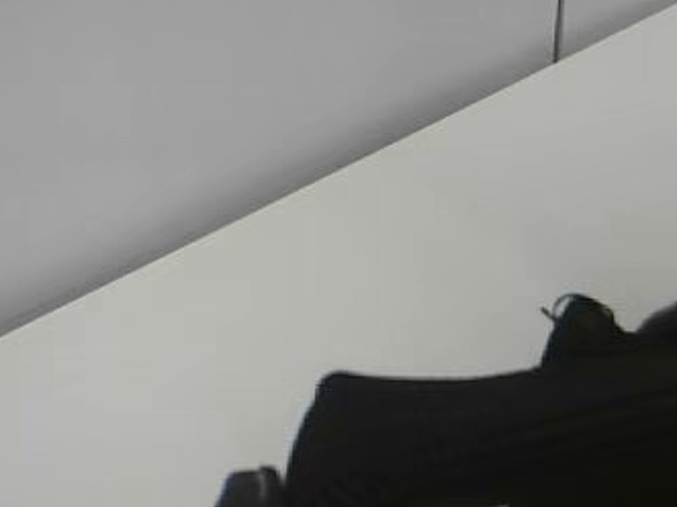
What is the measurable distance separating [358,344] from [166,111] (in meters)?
0.136

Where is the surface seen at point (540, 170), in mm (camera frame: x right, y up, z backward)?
(98, 40, -495)

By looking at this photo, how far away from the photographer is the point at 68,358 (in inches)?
17.04

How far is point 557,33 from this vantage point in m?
0.568

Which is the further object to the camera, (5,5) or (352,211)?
(352,211)

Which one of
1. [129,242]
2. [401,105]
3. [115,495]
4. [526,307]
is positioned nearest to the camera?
[115,495]

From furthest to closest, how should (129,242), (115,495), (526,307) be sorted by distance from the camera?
(129,242) > (526,307) > (115,495)

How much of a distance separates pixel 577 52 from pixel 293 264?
0.758ft

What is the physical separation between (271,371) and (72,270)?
0.117 meters

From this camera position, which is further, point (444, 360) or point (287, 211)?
point (287, 211)

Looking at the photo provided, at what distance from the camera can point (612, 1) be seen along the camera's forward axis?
1.892 ft

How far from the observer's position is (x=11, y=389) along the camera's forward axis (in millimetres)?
423

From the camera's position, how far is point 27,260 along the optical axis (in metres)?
0.451

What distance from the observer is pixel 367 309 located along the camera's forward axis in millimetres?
438

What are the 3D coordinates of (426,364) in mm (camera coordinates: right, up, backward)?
(36, -46, -411)

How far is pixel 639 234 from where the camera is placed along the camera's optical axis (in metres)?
0.457

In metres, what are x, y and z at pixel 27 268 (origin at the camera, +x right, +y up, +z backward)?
(-0.142, -0.007, -0.453)

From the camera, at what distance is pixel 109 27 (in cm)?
41.2

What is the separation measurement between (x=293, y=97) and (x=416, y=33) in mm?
73

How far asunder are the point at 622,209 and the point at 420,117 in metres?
0.125

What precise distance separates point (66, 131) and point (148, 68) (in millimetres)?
45

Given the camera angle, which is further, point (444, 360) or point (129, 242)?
point (129, 242)

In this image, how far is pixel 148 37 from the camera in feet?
1.392
